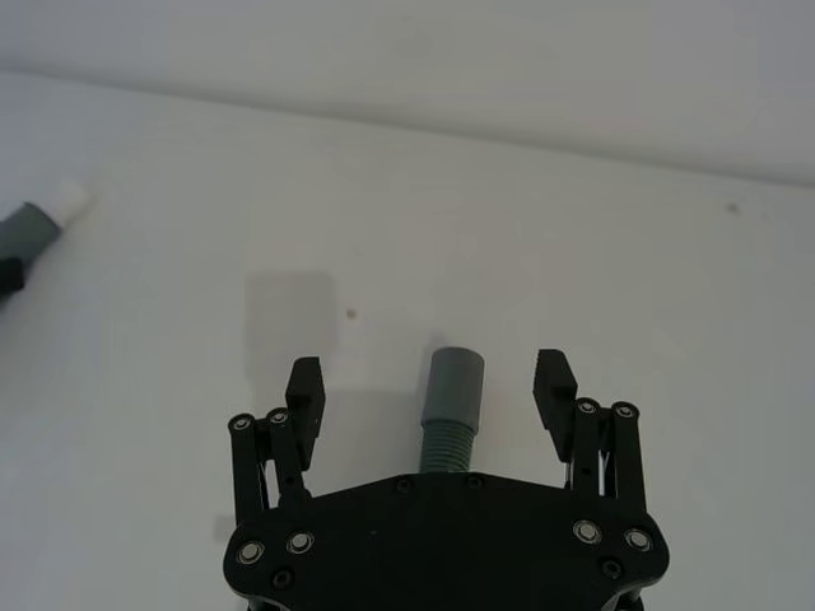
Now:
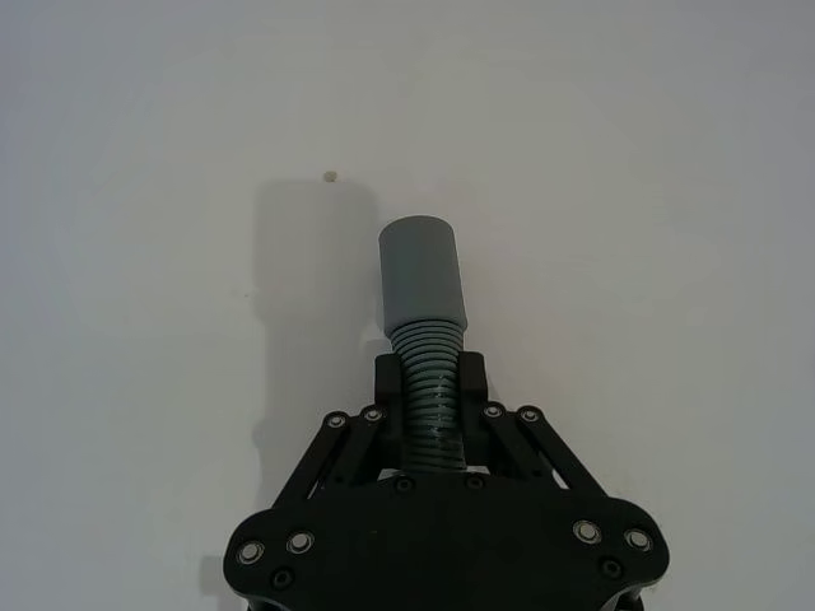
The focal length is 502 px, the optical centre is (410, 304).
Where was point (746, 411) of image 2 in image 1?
[656, 500]
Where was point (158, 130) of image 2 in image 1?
[222, 281]
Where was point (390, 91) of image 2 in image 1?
[395, 254]
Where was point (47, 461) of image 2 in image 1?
[137, 538]
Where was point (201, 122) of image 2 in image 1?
[255, 275]
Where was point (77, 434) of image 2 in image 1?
[159, 517]
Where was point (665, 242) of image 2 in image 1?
[595, 371]
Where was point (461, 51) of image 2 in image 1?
[447, 224]
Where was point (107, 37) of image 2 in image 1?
[184, 207]
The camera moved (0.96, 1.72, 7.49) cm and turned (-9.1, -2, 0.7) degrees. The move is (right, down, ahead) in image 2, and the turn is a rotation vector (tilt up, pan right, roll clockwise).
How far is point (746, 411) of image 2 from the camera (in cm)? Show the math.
Match in image 1: (656, 500)
Lens distortion: small
With the camera's turn undone = (656, 500) rotated by (9.1, 2, -0.7) degrees = (668, 412)
Parallax in x = 668 − 746 = -78 px
Pixels from centre = 668 − 410 = 258 px
Depth = (focal length × move right − pixels from centre × move ahead) ÷ parallax = (502 × 0.96 − 258 × 7.49) ÷ (-78) = (481.92 − 1932.42) ÷ (-78) = -1450.5 ÷ (-78) = 18.6 cm
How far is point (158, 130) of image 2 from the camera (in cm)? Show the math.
Match in image 1: (222, 281)
Lens distortion: small
With the camera's turn undone = (222, 281) rotated by (9.1, 2, -0.7) degrees = (238, 203)
Parallax in x = 238 − 158 = 80 px
Pixels from centre = 238 − 410 = -172 px
Depth = (focal length × move right − pixels from centre × move ahead) ÷ parallax = (502 × 0.96 − (-172) × 7.49) ÷ 80 = (481.92 − (-1288.28)) ÷ 80 = 1770.2 ÷ 80 = 22.1 cm
